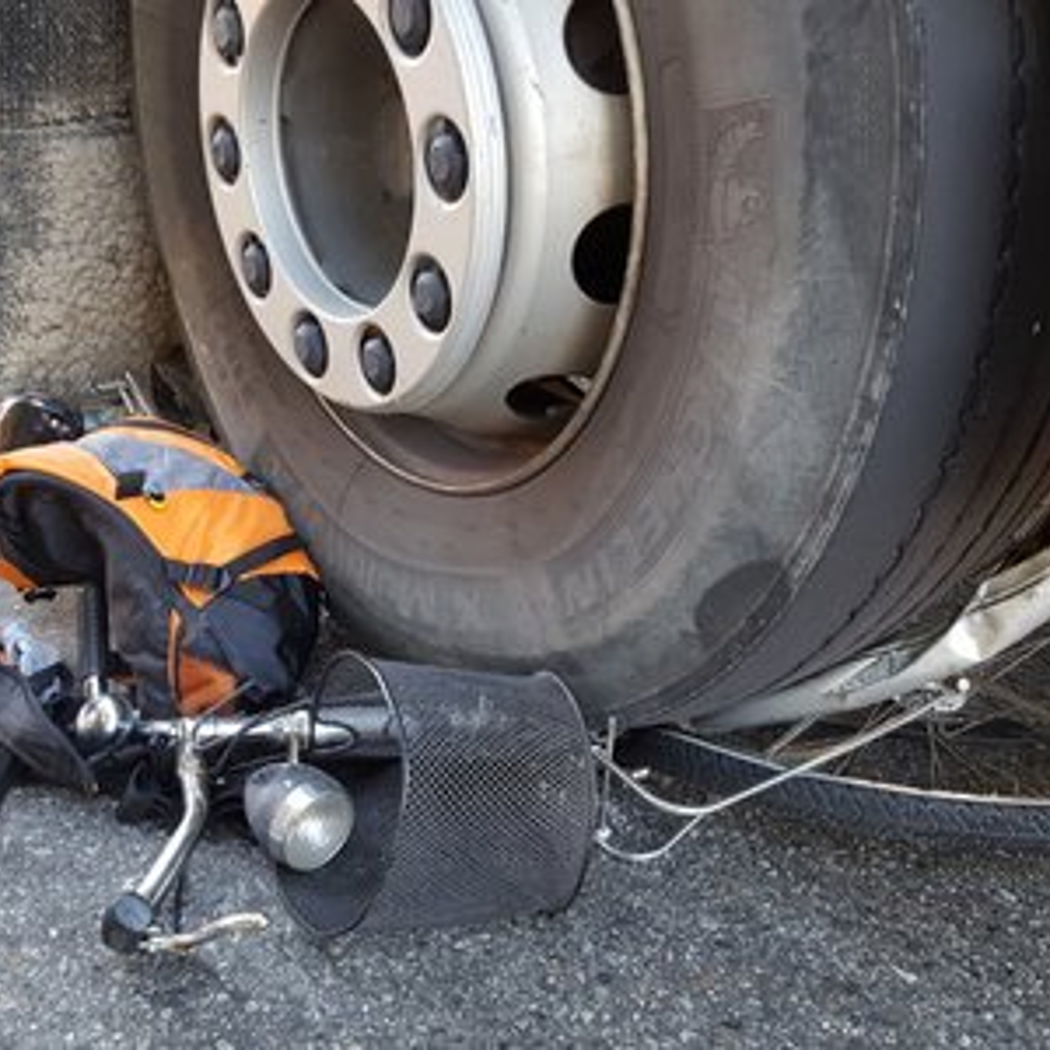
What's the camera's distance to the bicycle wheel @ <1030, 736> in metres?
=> about 2.35 m
